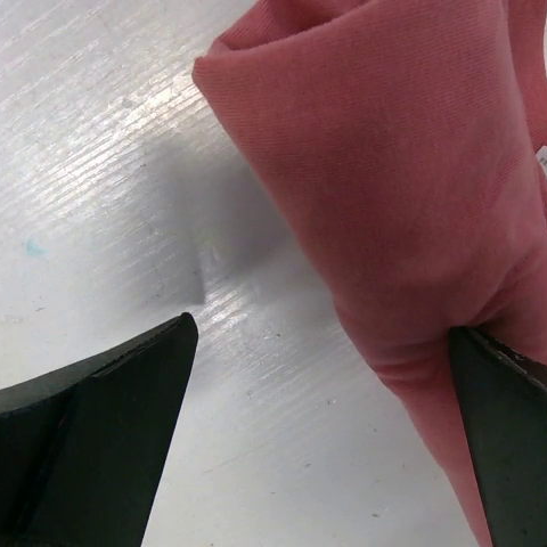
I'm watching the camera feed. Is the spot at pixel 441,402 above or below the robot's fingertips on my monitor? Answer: Below.
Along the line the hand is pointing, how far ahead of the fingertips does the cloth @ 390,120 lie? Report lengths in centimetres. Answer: 1.2 centimetres.
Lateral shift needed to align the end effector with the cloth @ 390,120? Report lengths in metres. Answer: 0.018 metres to the right.
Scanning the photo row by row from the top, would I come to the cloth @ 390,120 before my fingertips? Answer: Yes.
